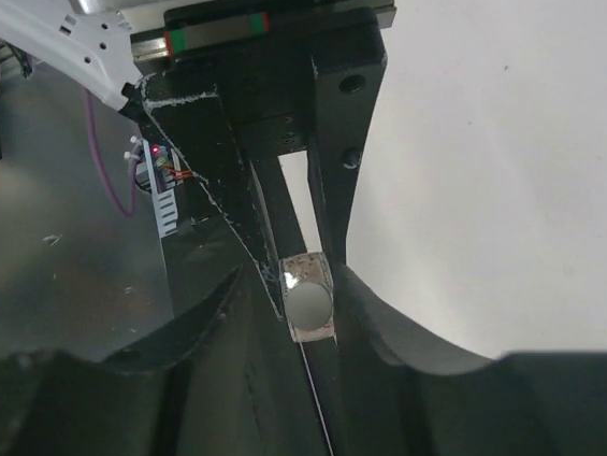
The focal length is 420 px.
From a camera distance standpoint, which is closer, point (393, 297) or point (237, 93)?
point (237, 93)

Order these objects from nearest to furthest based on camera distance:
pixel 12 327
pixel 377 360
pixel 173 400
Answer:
pixel 173 400 → pixel 377 360 → pixel 12 327

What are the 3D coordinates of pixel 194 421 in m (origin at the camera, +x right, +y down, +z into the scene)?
(-0.016, 0.029, 0.062)

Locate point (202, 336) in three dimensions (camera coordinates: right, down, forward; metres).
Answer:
(-0.021, 0.022, 0.085)

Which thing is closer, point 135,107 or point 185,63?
point 185,63

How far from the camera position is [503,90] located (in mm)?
450

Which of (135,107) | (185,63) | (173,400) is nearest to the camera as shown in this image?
(173,400)

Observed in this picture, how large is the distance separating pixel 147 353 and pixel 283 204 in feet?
1.346

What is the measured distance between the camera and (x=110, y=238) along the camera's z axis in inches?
20.43

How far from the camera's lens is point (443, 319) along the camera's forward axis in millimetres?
404

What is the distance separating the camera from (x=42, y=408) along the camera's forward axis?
32 millimetres

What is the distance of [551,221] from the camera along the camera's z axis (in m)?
0.404

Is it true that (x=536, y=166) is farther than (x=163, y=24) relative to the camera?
Yes

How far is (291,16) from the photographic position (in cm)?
11.7

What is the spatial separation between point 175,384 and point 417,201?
414mm

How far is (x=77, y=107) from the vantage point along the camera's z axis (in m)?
0.594

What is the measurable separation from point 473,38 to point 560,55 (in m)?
0.091

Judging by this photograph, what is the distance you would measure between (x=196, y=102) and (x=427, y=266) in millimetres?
348

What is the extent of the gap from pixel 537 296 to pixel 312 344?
8.64 inches

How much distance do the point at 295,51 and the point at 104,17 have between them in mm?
310

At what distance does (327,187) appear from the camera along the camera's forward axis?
0.158m

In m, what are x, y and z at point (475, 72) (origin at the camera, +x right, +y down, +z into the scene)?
(0.190, -0.172, 0.463)

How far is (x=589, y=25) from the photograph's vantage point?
44.6 centimetres
